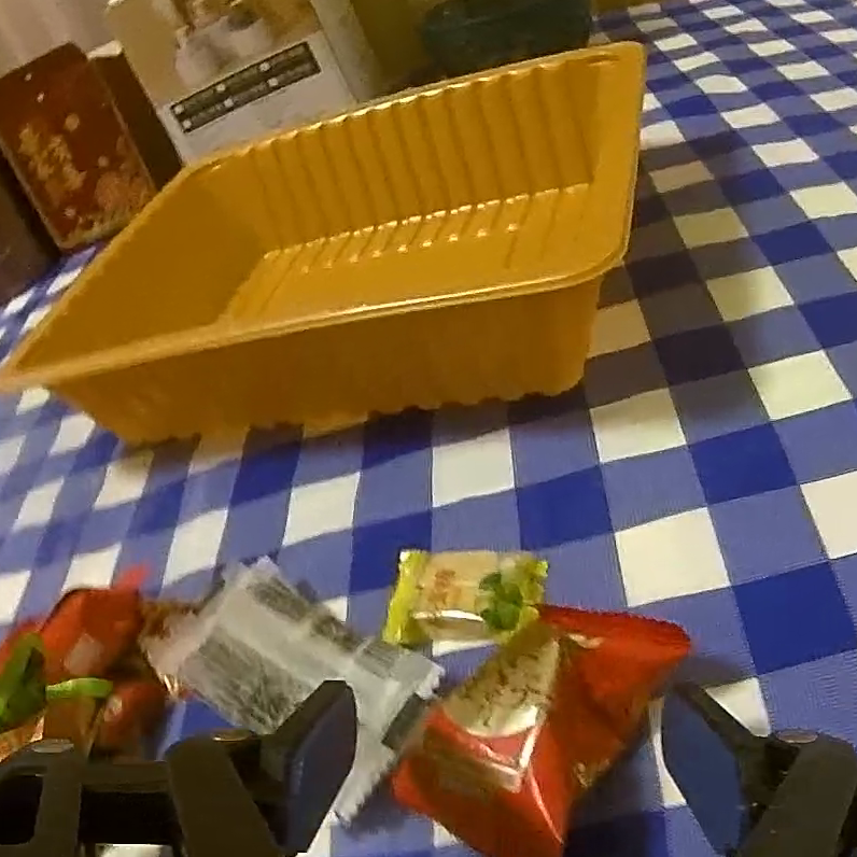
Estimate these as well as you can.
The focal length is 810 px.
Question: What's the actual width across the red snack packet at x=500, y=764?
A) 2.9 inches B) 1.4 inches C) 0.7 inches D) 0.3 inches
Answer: B

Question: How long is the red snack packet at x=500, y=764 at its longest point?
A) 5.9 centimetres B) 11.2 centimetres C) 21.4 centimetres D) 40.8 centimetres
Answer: A

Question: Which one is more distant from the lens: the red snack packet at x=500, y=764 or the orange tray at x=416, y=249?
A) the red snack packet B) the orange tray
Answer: B

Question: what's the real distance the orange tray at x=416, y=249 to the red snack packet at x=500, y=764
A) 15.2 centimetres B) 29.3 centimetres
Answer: B

